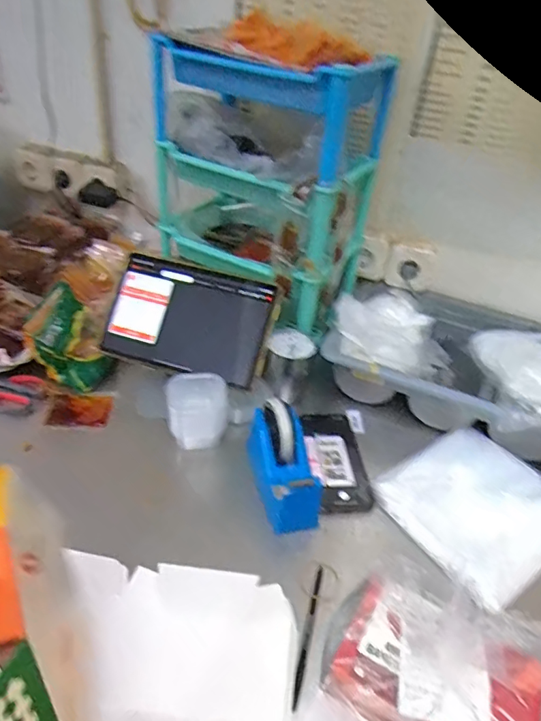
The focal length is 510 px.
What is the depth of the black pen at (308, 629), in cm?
53.8
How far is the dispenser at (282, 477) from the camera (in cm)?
65.6
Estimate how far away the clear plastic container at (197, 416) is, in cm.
72.3
